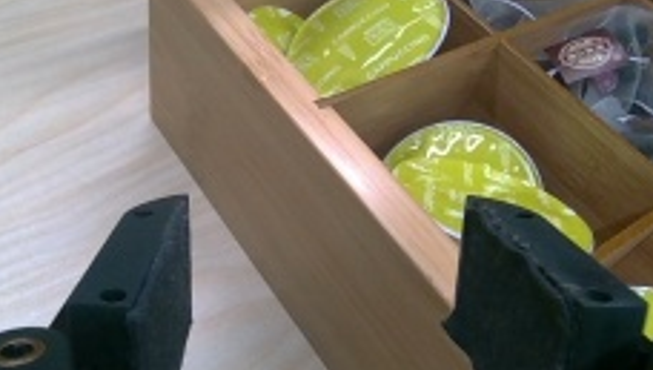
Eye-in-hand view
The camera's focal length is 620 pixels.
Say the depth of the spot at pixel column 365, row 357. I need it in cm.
Roughly 17.3 cm
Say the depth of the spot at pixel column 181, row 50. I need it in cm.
Roughly 20.0 cm
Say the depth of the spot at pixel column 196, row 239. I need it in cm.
Roughly 21.7 cm
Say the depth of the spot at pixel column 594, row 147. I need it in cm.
Roughly 18.4 cm
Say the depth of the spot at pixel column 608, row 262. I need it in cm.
Roughly 15.8 cm
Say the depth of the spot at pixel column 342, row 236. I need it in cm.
Roughly 16.0 cm
